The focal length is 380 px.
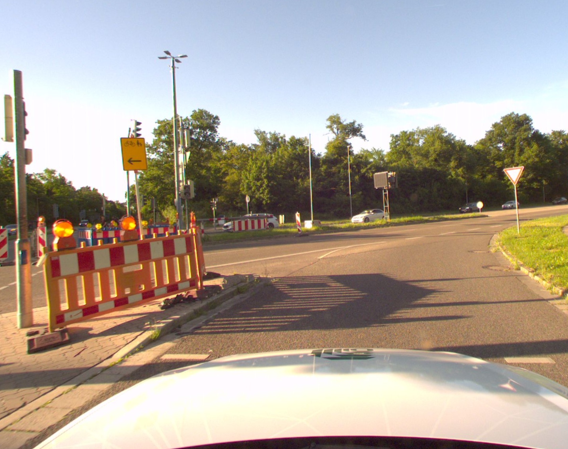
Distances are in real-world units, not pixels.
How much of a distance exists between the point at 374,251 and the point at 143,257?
7912 millimetres

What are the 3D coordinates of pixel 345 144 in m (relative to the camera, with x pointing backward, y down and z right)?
(-63.00, -13.34, 10.64)

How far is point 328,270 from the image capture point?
914 cm

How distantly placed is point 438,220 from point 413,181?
3648 centimetres

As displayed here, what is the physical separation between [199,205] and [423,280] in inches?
2103

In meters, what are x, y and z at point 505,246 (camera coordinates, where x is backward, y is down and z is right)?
(-11.53, 0.70, 7.18)

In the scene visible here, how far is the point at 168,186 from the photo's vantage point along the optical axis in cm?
6592

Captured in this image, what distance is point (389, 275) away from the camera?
26.4 feet

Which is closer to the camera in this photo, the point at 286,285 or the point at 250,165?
the point at 286,285

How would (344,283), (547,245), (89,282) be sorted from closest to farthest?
(344,283) < (89,282) < (547,245)

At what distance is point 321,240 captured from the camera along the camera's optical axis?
58.6ft

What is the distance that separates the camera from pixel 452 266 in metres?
8.83

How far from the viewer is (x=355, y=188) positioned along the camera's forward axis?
56216 mm

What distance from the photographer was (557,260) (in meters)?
7.85

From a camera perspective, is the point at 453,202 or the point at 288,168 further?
the point at 453,202

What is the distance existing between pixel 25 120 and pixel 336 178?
52608mm

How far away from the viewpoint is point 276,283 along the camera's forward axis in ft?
25.4

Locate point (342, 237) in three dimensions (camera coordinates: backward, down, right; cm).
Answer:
(-1890, 64, 299)

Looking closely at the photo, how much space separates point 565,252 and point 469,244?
4224 millimetres

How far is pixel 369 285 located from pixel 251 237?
13.5 metres

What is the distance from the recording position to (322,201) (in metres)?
56.5

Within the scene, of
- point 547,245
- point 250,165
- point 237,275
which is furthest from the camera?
point 250,165

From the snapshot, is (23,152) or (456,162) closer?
(23,152)
